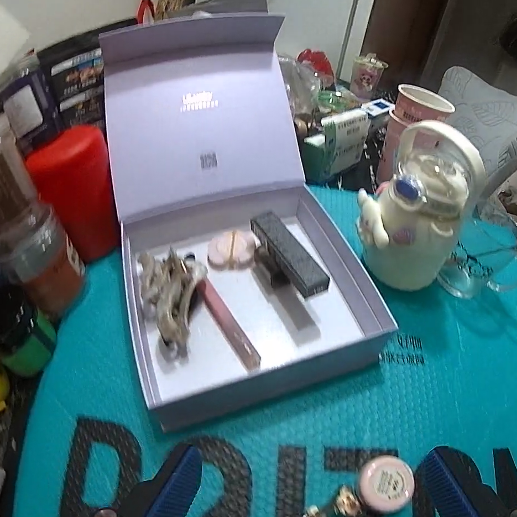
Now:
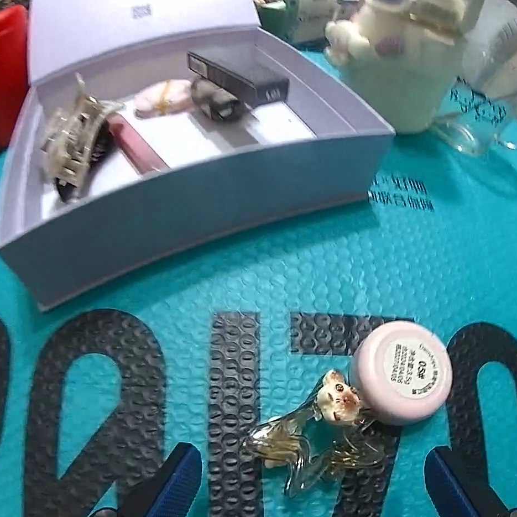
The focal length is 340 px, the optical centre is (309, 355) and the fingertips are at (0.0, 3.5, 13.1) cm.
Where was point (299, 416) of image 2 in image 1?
[326, 509]
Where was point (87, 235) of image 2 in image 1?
[206, 401]
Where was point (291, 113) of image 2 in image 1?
[330, 294]
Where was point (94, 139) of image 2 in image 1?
[188, 302]
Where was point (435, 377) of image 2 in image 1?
[403, 489]
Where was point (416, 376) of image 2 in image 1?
[391, 489]
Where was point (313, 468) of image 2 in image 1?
out of view
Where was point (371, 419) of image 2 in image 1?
[365, 510]
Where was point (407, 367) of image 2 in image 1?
[387, 484]
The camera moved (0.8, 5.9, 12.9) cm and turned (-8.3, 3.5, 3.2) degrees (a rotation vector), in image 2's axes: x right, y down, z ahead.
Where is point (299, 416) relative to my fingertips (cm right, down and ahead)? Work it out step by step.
Same point in image 1: (326, 509)
Lens distortion: too large to triangulate
Depth ≈ 13.7 cm
Right of the camera = (x - centre x) · depth / focal length = (299 - 309) · 13.7 / 340 = -0.4 cm
Down from the camera = (y - centre y) · depth / focal length = (416 - 355) · 13.7 / 340 = 2.5 cm
Offset = (right, down, depth) - fingertips = (-0.4, 2.5, 13.7) - (0.0, 3.5, 13.1) = (-0.4, -1.0, 0.6) cm
Between the fingers? maybe
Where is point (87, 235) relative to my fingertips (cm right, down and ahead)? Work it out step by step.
Same point in image 1: (206, 401)
Lens distortion: too large to triangulate
Depth ≈ 12.6 cm
Right of the camera ≈ -10.3 cm
Down from the camera ≈ -5.6 cm
Offset = (right, down, depth) - fingertips = (-10.3, -5.6, 12.6) - (0.0, 3.5, 13.1) = (-10.3, -9.1, -0.5) cm
Between the fingers? no
